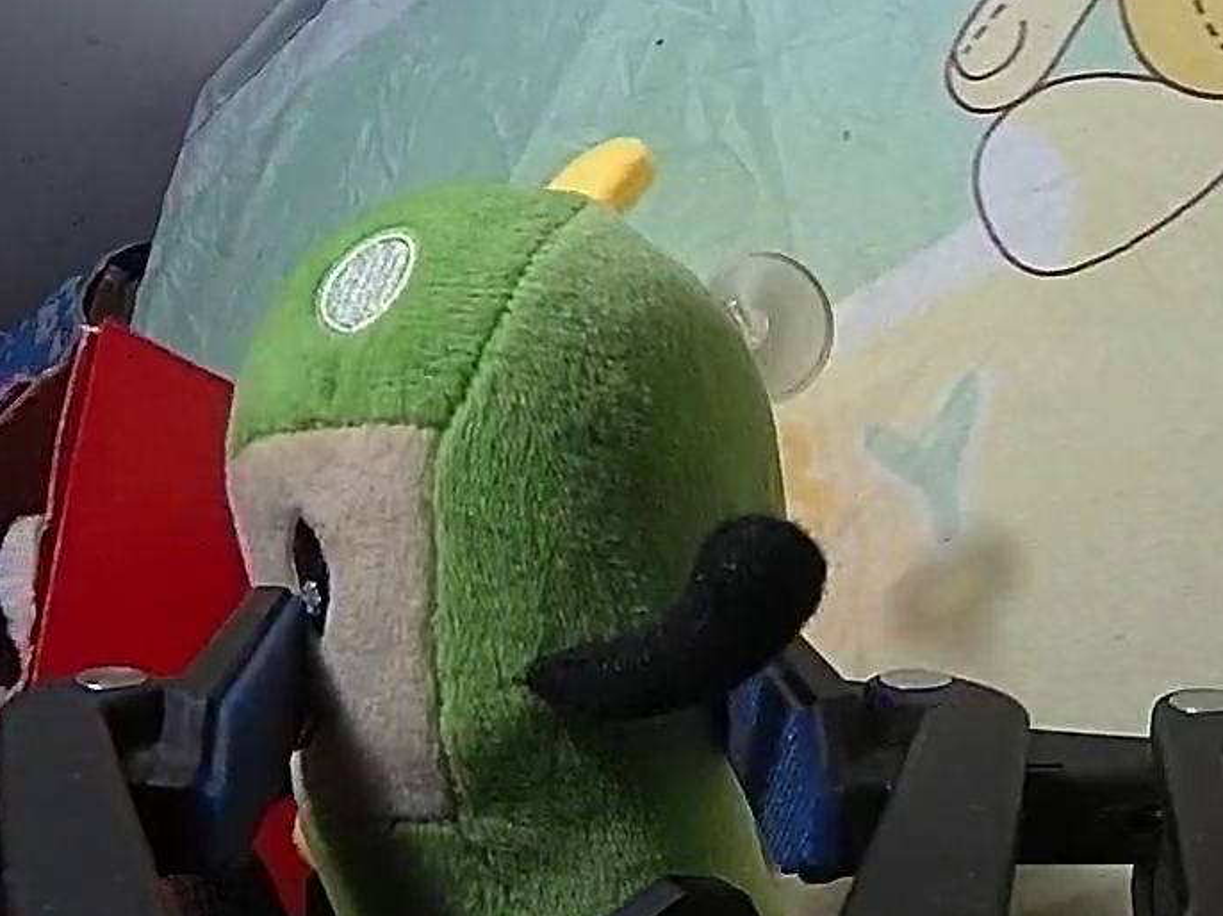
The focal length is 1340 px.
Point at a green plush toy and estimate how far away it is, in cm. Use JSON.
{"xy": [505, 437], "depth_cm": 12.3}
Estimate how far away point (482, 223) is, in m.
0.14
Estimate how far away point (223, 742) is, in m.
0.10
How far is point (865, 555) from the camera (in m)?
0.30
